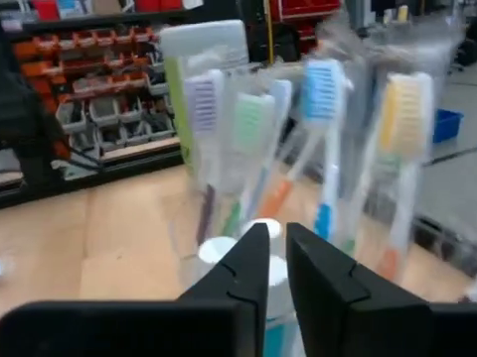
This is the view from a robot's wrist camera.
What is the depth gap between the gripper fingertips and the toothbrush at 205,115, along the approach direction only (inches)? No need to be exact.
around 12in
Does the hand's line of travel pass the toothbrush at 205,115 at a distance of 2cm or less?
no
